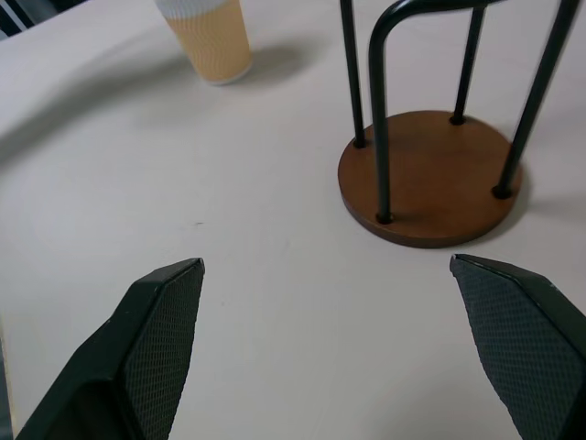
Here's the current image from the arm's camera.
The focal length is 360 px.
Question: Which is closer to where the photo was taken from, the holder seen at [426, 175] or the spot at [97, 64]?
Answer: Should be the holder seen at [426, 175].

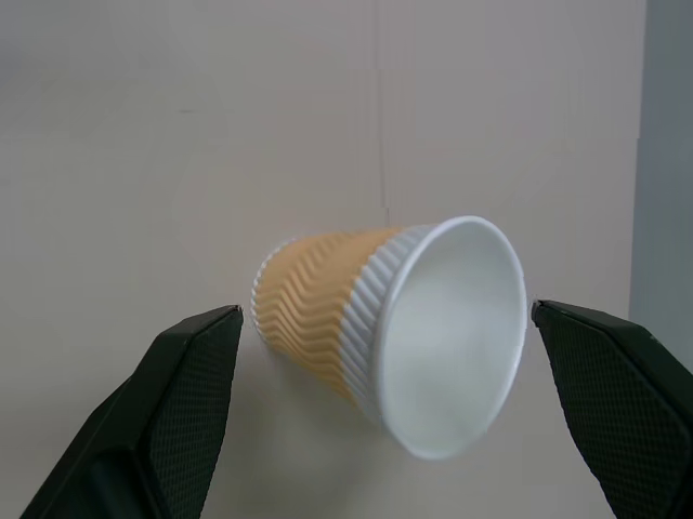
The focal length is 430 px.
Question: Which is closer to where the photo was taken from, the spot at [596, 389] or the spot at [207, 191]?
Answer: Should be the spot at [596, 389].

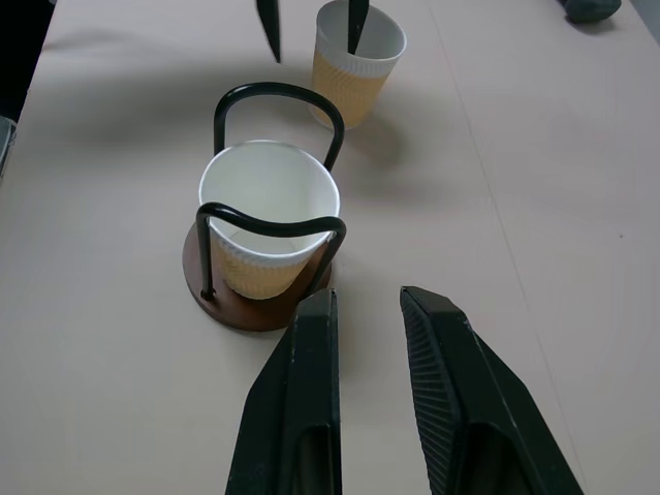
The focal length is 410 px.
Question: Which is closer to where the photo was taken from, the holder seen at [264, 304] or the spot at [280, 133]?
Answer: Should be the holder seen at [264, 304].

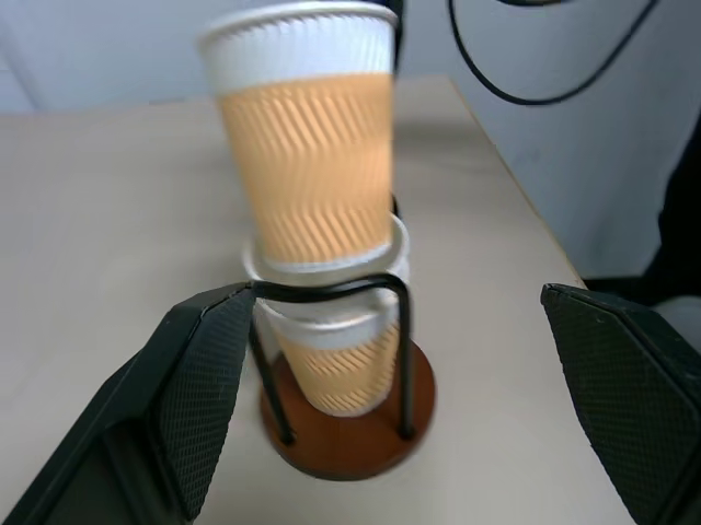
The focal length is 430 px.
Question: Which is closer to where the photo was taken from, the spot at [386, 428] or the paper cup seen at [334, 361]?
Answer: Should be the paper cup seen at [334, 361].

